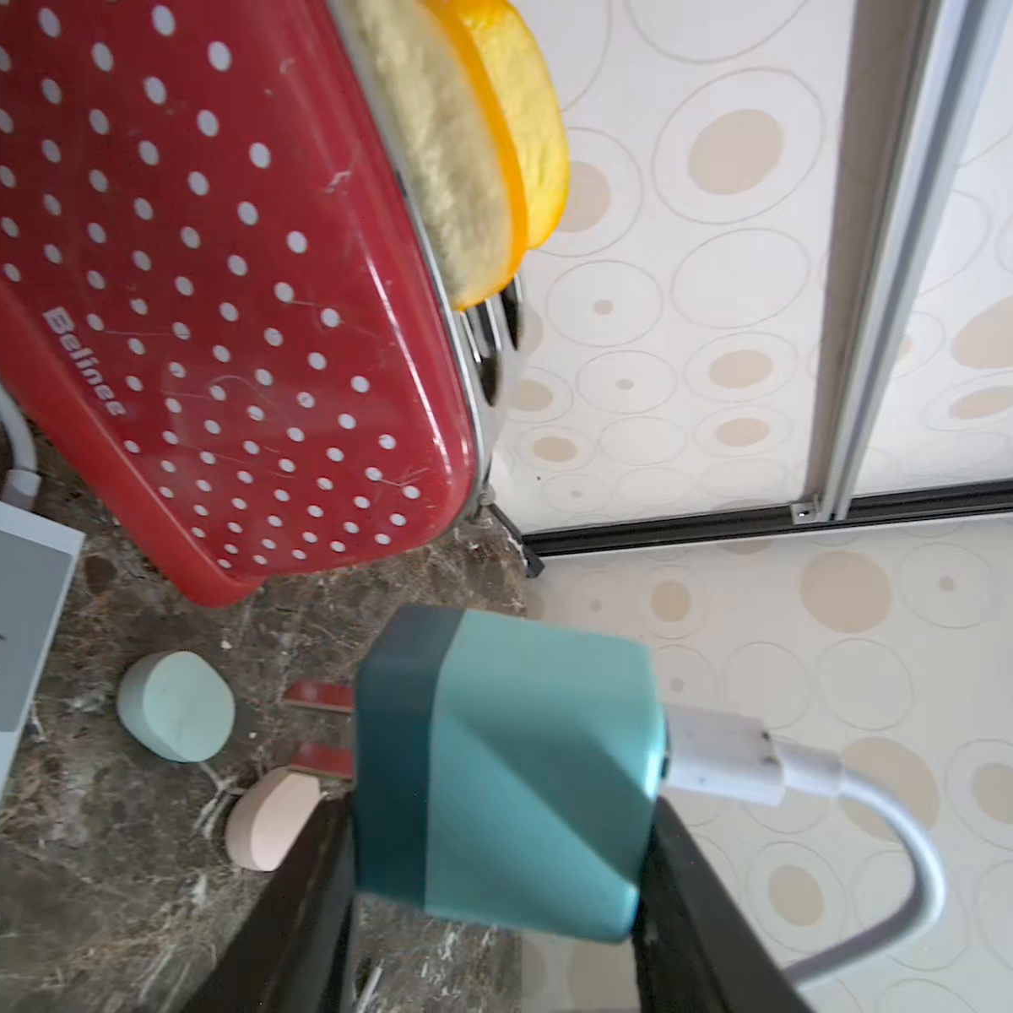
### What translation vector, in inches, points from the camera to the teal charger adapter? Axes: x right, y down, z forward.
(0.1, 1.4, 3.1)

